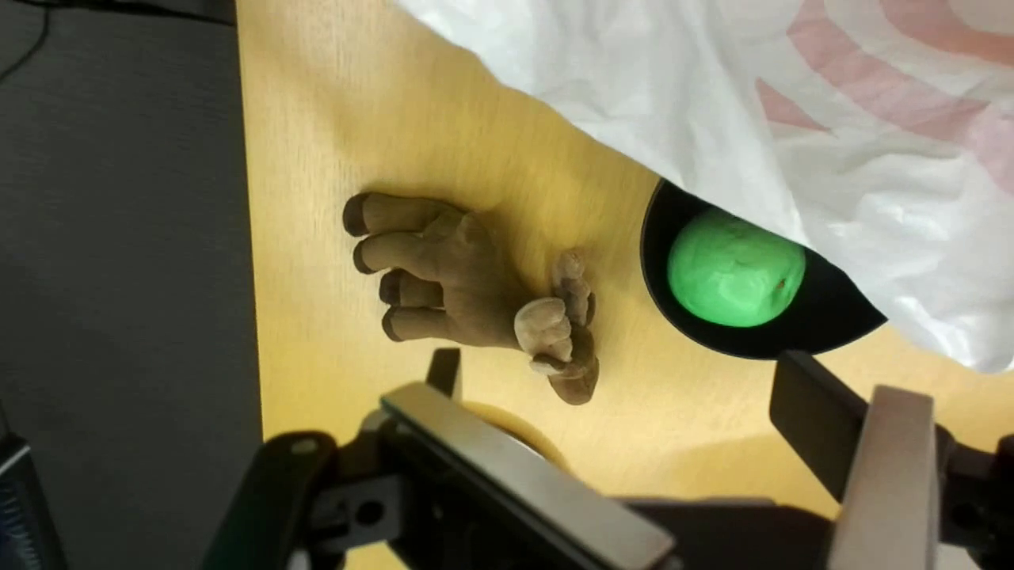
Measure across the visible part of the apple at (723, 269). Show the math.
Real size ≈ 7.7 cm
Edges: (671, 246), (792, 300)
Apparent size = √((792 - 671)² + (300 - 246)²) = 133 px
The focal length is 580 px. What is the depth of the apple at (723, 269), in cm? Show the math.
Depth = focal length · real size / apparent size = 580 · 7.7 / 133 = 33.6 cm
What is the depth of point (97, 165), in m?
1.655
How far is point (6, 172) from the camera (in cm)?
171.9
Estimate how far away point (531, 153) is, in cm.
41.0
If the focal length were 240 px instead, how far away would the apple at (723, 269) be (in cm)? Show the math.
Depth = focal length · real size / apparent size = 240 · 7.7 / 133 = 13.9 cm
